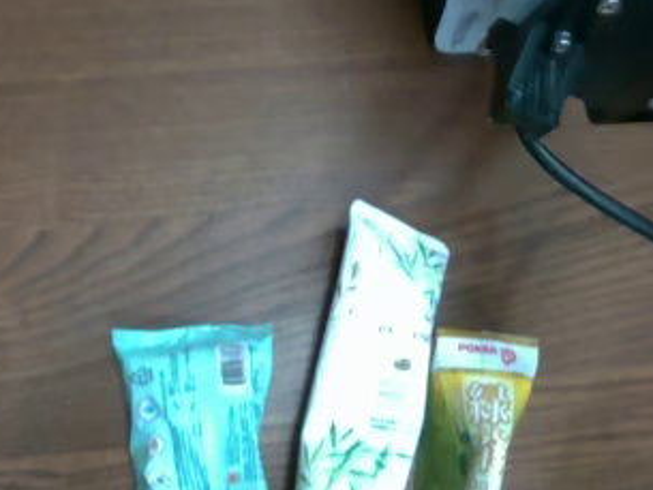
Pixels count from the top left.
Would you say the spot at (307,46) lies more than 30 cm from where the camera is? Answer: Yes.
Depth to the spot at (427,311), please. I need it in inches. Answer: The spot at (427,311) sits about 15 in away.
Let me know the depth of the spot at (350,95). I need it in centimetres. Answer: The depth is 44 cm.
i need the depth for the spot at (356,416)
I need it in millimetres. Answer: The spot at (356,416) sits about 361 mm away.
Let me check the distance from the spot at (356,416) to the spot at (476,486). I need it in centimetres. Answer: About 7 cm.
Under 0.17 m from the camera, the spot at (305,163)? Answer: No.
